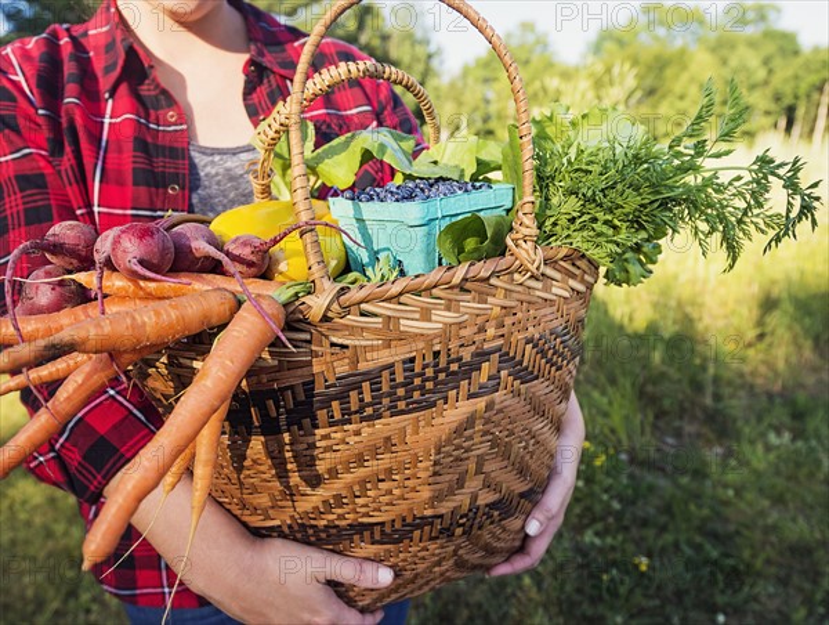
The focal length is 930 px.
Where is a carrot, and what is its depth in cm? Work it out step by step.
Location: (185, 422)
Endpoints: (83, 566), (274, 300)
Apparent size = √((274 - 83)² + (566 - 300)²) = 327 px
Actual size ≈ 21.3 cm
Depth = focal length × actual size / apparent size = 930 × 21.3 / 327 = 60.6 cm
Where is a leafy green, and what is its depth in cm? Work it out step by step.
Location: (656, 185)
Endpoints: (507, 177), (817, 197)
Apparent size = √((817 - 507)² + (197 - 177)²) = 311 px
Actual size ≈ 24.2 cm
Depth = focal length × actual size / apparent size = 930 × 24.2 / 311 = 72.4 cm
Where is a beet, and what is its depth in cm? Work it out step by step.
Location: (143, 252)
Endpoints: (112, 238), (187, 282)
Apparent size = √((187 - 112)² + (282 - 238)²) = 87 px
Actual size ≈ 5.8 cm
Depth = focal length × actual size / apparent size = 930 × 5.8 / 87 = 62.0 cm
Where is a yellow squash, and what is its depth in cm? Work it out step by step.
Location: (290, 245)
Endpoints: (217, 216), (344, 257)
Apparent size = √((344 - 217)² + (257 - 216)²) = 133 px
Actual size ≈ 10.6 cm
Depth = focal length × actual size / apparent size = 930 × 10.6 / 133 = 74.1 cm
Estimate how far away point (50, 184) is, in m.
0.777
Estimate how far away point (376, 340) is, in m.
0.631
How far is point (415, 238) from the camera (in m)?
0.703
